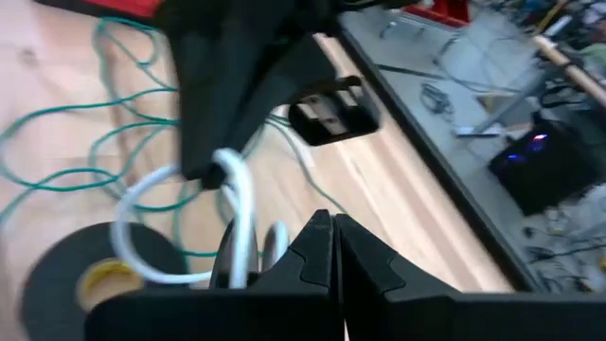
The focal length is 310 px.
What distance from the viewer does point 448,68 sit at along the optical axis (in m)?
3.126

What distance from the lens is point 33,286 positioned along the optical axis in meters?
0.150

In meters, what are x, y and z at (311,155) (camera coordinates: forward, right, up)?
(0.330, 0.007, 0.018)

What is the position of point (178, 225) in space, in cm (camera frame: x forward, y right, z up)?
(22.1, -9.1, -3.9)

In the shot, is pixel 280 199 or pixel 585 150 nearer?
pixel 280 199

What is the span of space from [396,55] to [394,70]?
0.304 metres

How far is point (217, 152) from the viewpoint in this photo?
0.104m

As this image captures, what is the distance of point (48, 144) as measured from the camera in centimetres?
21.5

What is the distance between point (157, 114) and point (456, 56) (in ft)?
12.964

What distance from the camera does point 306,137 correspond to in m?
0.211

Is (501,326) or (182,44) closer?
(501,326)

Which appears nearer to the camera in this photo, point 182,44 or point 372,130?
point 182,44

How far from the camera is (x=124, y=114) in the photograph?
0.257 m

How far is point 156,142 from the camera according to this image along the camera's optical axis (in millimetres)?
255

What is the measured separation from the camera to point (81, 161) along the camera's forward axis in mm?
218

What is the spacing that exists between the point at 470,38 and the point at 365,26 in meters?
2.262

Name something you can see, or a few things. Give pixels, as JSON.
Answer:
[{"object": "white cord", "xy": [240, 201]}, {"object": "ring", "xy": [95, 270]}]

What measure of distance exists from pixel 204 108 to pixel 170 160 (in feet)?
0.527
